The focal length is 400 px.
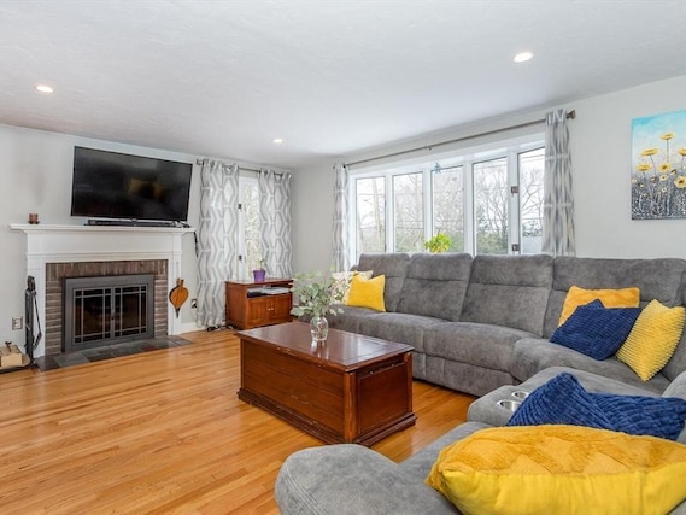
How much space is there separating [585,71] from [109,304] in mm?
5190

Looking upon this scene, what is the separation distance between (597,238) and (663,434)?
10.1 ft

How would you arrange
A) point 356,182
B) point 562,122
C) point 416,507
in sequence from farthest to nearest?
point 356,182 → point 562,122 → point 416,507

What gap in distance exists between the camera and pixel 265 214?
6.06 meters

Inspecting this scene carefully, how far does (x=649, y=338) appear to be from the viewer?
2364mm

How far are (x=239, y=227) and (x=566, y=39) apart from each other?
4.54 meters

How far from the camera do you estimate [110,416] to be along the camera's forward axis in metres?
2.72

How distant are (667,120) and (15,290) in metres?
6.22

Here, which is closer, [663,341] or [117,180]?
[663,341]

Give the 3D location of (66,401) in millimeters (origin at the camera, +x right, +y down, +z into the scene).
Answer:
(-2141, 1112, 2977)

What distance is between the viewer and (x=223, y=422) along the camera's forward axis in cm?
266

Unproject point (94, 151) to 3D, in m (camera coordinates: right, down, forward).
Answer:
(-2.69, -1.15, 4.17)

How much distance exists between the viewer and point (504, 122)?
4.05 meters

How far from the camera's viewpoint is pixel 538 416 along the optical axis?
106 centimetres

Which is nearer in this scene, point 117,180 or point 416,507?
point 416,507

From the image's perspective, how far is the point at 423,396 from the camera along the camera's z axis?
3210mm

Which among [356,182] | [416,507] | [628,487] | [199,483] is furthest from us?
[356,182]

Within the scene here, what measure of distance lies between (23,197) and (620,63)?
18.3 feet

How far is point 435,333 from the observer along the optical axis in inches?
133

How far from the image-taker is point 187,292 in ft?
17.0

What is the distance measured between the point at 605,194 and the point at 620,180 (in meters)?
0.15

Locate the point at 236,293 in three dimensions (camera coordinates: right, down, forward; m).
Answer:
(-1.47, 0.50, 5.39)

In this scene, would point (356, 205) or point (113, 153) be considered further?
point (356, 205)
